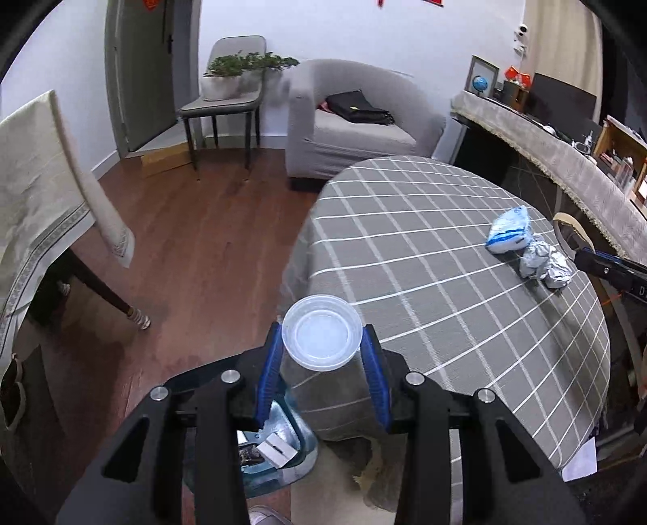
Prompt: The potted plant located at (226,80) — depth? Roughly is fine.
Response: 915 millimeters

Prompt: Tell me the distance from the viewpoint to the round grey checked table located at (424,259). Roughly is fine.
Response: 215 millimeters

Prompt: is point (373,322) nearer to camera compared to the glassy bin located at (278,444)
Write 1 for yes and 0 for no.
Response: 1

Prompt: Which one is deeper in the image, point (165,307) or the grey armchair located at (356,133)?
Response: The grey armchair located at (356,133)

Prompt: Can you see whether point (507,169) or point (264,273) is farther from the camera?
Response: Point (507,169)

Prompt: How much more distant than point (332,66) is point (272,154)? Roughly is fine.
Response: 422 millimeters

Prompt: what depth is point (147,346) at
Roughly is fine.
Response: 602 millimeters

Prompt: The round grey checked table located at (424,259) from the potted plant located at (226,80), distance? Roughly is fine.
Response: 1302 millimeters

